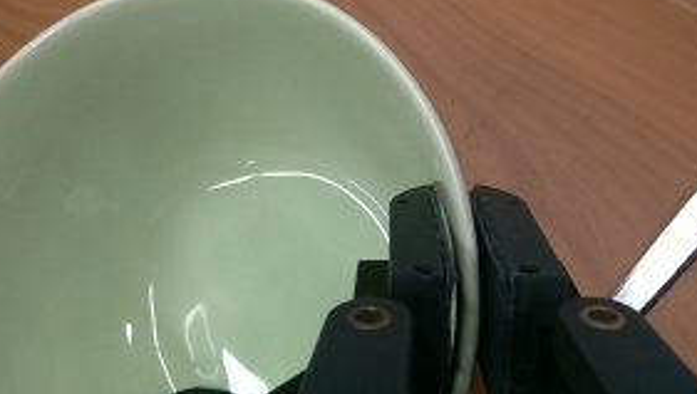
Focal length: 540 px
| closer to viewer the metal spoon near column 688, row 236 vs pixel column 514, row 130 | metal spoon near column 688, row 236 |
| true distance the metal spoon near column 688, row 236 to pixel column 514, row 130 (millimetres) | 53 |
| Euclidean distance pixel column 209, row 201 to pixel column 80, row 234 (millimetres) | 31 |
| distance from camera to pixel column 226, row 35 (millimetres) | 98 |
